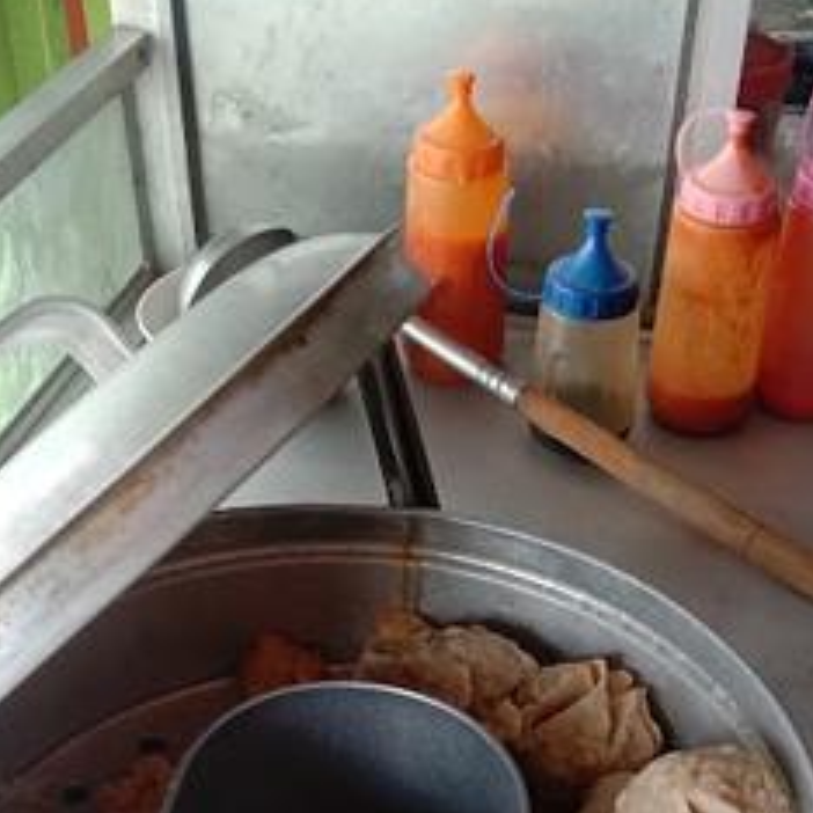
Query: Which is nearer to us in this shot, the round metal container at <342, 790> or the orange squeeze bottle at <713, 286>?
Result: round metal container
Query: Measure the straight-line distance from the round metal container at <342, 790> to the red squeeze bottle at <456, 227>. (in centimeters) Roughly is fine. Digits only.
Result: 39
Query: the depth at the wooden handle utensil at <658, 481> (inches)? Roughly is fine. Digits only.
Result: 44
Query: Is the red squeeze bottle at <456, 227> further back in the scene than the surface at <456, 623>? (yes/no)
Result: yes
